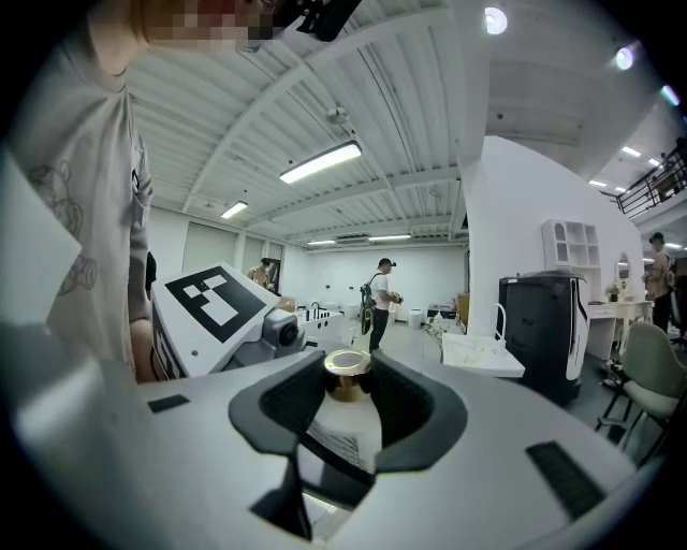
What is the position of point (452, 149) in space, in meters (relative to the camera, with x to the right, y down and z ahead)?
(1.312, -1.563, 1.507)

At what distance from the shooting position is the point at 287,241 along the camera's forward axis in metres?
5.56

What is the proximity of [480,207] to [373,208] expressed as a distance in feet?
7.83

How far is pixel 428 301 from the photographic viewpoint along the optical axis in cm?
462.8

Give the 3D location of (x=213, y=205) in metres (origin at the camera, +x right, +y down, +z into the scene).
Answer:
(-2.757, -1.447, 2.652)

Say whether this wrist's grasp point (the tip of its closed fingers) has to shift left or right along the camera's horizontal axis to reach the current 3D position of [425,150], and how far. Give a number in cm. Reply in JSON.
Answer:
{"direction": "right", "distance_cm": 99.9}

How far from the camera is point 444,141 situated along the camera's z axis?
141.2 cm

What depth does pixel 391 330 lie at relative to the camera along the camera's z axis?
173.08 inches

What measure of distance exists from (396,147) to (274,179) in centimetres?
200.5

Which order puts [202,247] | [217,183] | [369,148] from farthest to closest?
1. [202,247]
2. [217,183]
3. [369,148]

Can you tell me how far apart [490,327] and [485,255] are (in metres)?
0.68

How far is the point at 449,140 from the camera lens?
1.38 meters

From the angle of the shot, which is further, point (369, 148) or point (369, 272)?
point (369, 272)

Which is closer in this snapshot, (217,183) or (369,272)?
(217,183)

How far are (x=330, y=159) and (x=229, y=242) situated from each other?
4.65 meters

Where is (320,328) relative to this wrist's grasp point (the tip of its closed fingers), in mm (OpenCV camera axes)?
(-451, 862, 2635)

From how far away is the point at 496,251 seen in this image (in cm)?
122.7

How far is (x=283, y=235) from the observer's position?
552.6cm

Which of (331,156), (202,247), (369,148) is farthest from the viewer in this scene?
(202,247)

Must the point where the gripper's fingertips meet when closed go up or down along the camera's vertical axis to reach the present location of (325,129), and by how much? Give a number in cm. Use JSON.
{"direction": "up", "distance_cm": 168.0}

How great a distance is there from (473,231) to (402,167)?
4.516 feet

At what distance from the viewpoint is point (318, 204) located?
9.687ft

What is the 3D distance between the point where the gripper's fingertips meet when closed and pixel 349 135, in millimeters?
2183

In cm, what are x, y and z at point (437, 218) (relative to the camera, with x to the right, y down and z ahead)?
(208.1, -131.2, 334.4)

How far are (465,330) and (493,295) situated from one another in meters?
0.50

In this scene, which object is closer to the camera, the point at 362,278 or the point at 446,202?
the point at 446,202

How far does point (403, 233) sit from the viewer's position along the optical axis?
13.703 ft
